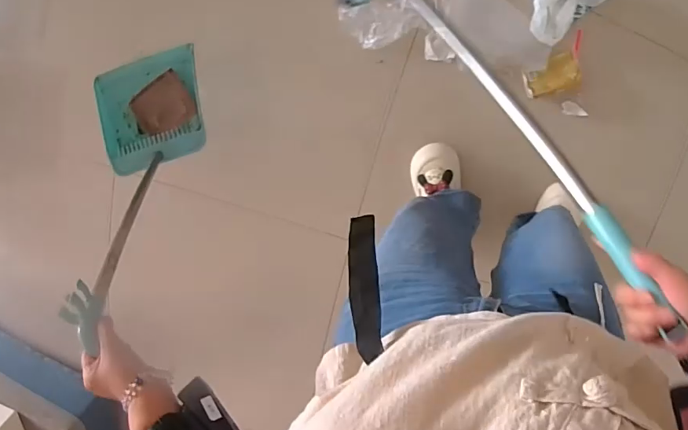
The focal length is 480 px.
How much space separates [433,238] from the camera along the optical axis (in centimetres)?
69.6

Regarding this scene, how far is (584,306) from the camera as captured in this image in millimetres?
504

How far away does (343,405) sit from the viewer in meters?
0.221

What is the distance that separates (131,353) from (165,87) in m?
0.731

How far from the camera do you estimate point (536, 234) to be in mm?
694

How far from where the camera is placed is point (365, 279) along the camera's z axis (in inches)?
19.06

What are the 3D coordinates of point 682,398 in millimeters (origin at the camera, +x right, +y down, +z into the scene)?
(264, 143, 291)

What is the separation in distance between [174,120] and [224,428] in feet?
2.771

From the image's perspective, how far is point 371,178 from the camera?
1199mm

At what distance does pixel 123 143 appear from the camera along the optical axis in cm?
105.5

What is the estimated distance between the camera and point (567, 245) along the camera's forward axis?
0.618m

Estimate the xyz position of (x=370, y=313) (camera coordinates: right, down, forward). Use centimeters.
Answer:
(2.4, 9.0, 43.7)

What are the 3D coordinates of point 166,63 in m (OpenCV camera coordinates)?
(-0.419, -0.348, 1.015)

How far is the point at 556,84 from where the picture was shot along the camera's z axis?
39.23 inches
